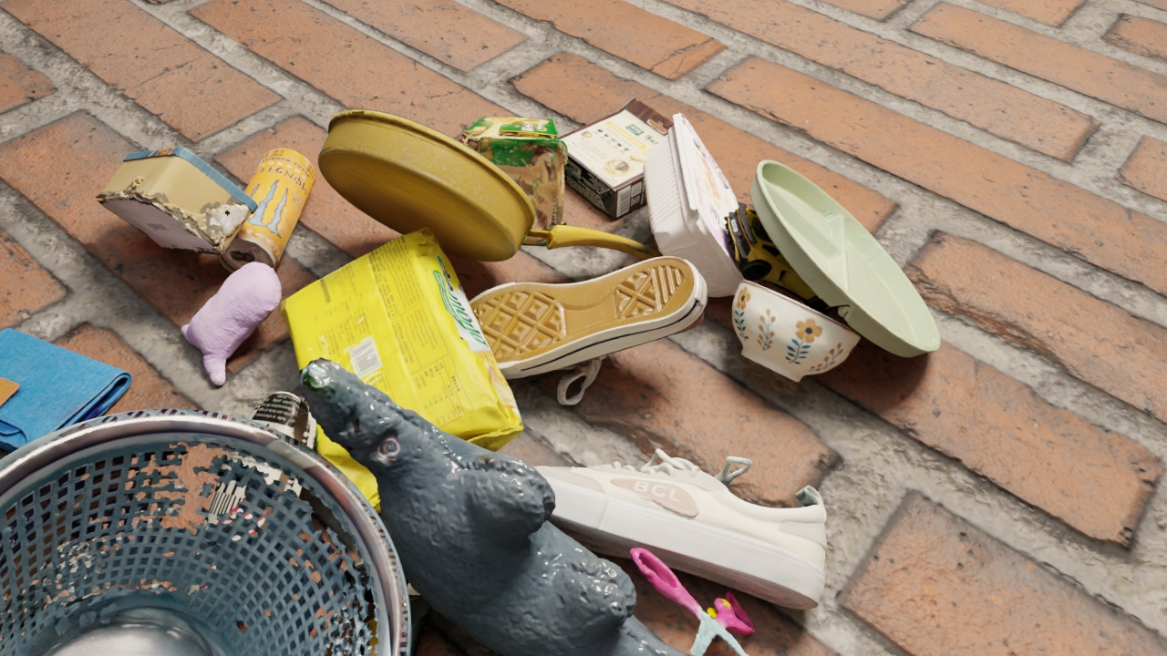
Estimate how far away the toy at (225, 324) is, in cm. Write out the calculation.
Edge pixels: (273, 269), (204, 368)
Physical size ≈ 10.7 cm
Size in pixels = √((273 − 204)² + (368 − 269)²) = 121 px
Focal length ≈ 840 px
Distance from the camera = focal length × physical size / size in pixels = 840 × 10.7 / 121 = 74.3 cm
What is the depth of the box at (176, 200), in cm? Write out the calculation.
Edge pixels: (124, 160), (232, 240)
Physical size ≈ 12.6 cm
Size in pixels = √((232 − 124)² + (240 − 160)²) = 134 px
Distance from the camera = focal length × physical size / size in pixels = 840 × 12.6 / 134 = 79.0 cm
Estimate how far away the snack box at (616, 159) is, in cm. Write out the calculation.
Edge pixels: (625, 104), (624, 216)
Physical size ≈ 12.4 cm
Size in pixels = √((625 − 624)² + (216 − 104)²) = 112 px
Distance from the camera = focal length × physical size / size in pixels = 840 × 12.4 / 112 = 93.0 cm
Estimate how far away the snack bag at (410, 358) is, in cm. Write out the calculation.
Edge pixels: (392, 240), (497, 449)
Physical size ≈ 19.2 cm
Size in pixels = √((497 − 392)² + (449 − 240)²) = 234 px
Distance from the camera = focal length × physical size / size in pixels = 840 × 19.2 / 234 = 68.9 cm
